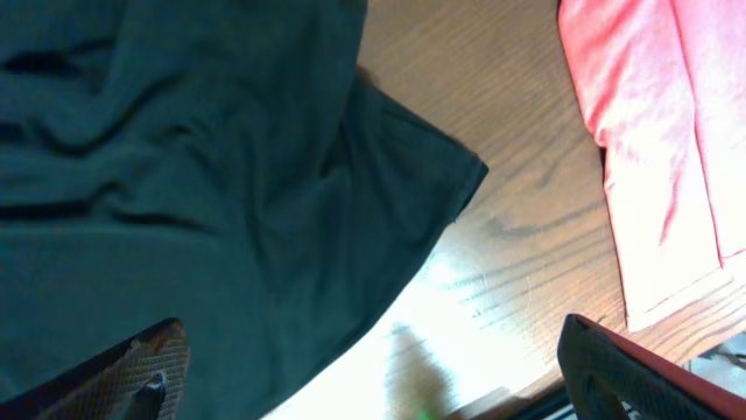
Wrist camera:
Is the gripper going to be short of the black garment located at x=234, y=196 even after moving 20 cm in the direction it points?
a: No
b: Yes
a
Work out how much the end effector should move sideways and vertically to point at the coral-red garment located at x=654, y=50.
a: right by 20.7 cm and up by 6.2 cm
b: left by 20.7 cm and up by 6.2 cm
c: right by 20.7 cm and down by 6.2 cm
d: left by 20.7 cm and down by 6.2 cm
a
Tell me whether the black garment located at x=234, y=196 is left or right of the end effector.
a: right
b: left
b
How far ahead of the fingertips, in the direction they point, is the coral-red garment located at x=654, y=50?
a: 13.5 cm
b: 38.2 cm
c: 22.7 cm
d: 8.0 cm
c
